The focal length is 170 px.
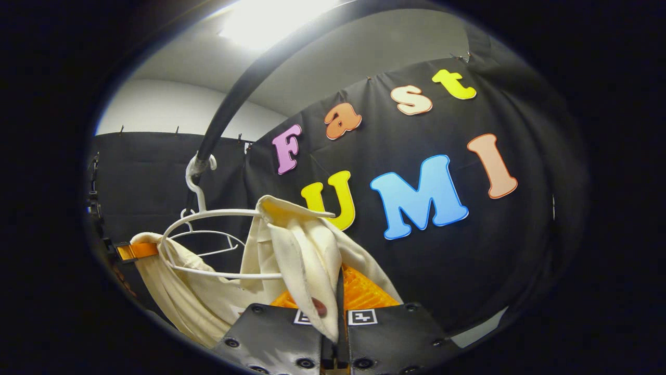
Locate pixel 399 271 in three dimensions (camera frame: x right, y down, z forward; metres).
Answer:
(0.270, 0.374, 0.581)

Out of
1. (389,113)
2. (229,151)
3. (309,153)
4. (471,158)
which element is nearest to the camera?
(471,158)

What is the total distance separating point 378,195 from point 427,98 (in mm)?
587

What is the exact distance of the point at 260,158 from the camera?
1069mm

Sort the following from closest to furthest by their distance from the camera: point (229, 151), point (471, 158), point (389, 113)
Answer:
point (471, 158) → point (389, 113) → point (229, 151)

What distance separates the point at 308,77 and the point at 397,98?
1.487 m

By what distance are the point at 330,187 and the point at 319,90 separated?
182.8 cm

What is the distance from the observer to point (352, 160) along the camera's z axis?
0.742 m

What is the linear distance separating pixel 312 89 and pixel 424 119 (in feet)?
5.869

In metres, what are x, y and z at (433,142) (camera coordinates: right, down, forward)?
(0.403, -0.227, 0.566)

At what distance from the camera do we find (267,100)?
1846 millimetres

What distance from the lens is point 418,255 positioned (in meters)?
0.556

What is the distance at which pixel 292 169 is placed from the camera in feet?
3.020

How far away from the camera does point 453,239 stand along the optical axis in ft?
1.626

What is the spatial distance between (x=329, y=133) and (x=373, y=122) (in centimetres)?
24.3

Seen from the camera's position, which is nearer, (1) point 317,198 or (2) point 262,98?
(1) point 317,198

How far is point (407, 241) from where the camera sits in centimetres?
58.4

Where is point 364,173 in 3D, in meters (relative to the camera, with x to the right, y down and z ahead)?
(0.132, -0.090, 0.703)

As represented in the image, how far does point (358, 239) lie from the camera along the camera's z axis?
68.1 centimetres

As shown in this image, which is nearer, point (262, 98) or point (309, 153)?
point (309, 153)

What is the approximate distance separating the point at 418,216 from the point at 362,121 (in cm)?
55.9

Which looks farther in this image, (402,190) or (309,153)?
(309,153)

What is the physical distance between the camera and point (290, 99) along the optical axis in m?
1.939
